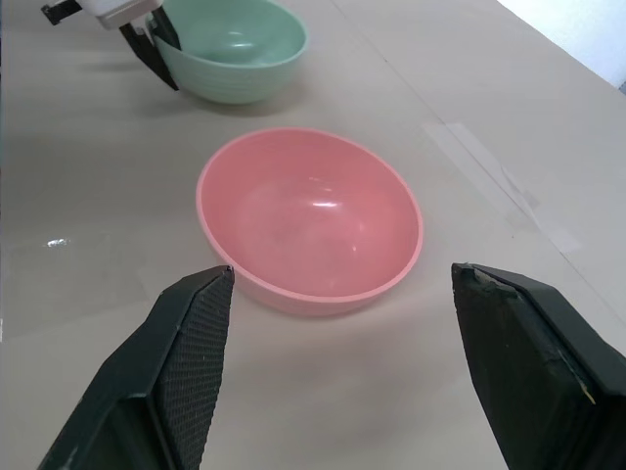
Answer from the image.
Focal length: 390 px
[request] Camera-to-spot at pixel (x=350, y=65) range?
[reply] 44.0cm
[request] Tell me the distance from the viewpoint to the green bowl @ (x=240, y=44).
[reply] 36.9cm
[request] Can you tell how far the spot at pixel (x=310, y=121) is from the camera?
[reply] 35.6cm
